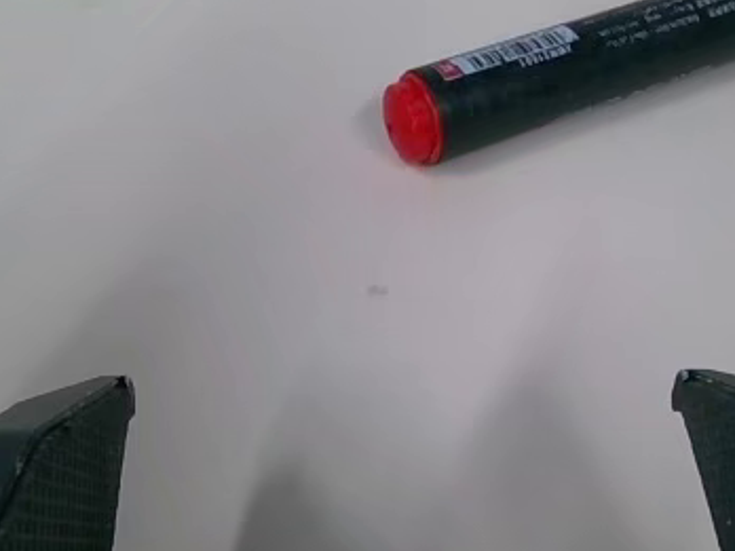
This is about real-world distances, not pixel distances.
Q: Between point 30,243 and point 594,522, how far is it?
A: 4.4 inches
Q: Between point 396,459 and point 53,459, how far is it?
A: 2.5 inches
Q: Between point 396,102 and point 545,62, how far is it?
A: 1.2 inches
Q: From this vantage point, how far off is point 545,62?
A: 6.7 inches
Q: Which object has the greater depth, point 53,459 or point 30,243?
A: point 30,243
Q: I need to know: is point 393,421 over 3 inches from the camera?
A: yes
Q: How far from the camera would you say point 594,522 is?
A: 4.6 inches
